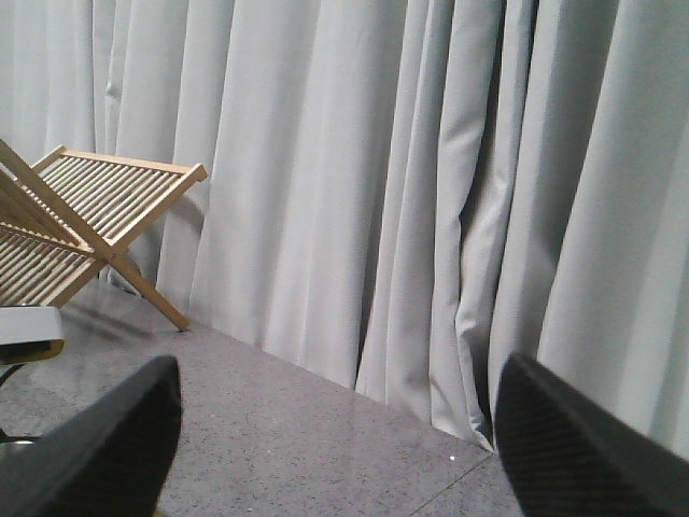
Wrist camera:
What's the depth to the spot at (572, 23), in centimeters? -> Approximately 52 cm.
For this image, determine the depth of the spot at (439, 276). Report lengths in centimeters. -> 61 cm.
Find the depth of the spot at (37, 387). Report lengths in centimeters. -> Maybe 61 cm.
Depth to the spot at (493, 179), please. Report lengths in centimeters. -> That's 57 cm.
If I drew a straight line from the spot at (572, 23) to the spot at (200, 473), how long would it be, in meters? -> Close to 0.55 m.
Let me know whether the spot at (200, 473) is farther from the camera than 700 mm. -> No
